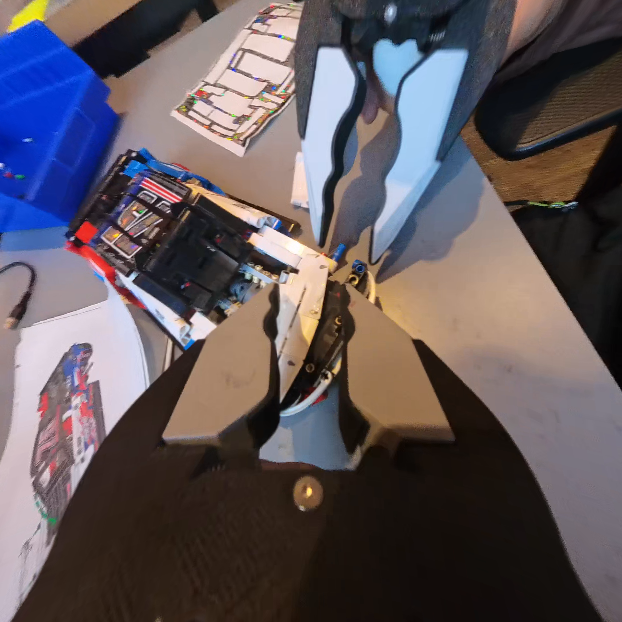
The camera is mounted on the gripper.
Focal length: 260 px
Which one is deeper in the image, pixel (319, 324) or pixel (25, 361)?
Pixel (25, 361)
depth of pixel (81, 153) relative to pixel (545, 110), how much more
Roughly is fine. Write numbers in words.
Five inches
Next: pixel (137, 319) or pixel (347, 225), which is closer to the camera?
Pixel (347, 225)
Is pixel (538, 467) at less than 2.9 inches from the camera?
Nope
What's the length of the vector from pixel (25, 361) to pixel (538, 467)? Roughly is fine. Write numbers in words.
Seventeen inches
